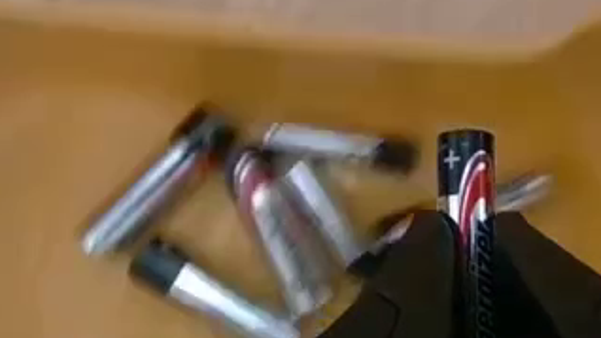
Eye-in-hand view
**Question:** Work out how far pixel column 48, row 274 is from the camera's viewpoint.
(1) 4.1 in
(2) 2.2 in
(3) 7.6 in
(4) 14.3 in
**Answer:** (3) 7.6 in

**Question:** Which is farther out, pixel column 144, row 225 or pixel column 583, row 121?
(1) pixel column 144, row 225
(2) pixel column 583, row 121
**Answer:** (1) pixel column 144, row 225

**Question:** What is the direct line distance between pixel column 144, row 225 and pixel column 10, row 165?
(1) 3.8 in
(2) 1.8 in
**Answer:** (2) 1.8 in

**Question:** How far does pixel column 445, row 303 lie from the point of view of this shot?
(1) 2.8 in
(2) 4.7 in
**Answer:** (1) 2.8 in

**Question:** Estimate how far from the lens pixel column 10, row 165 is.
(1) 4.0 in
(2) 7.8 in
**Answer:** (2) 7.8 in

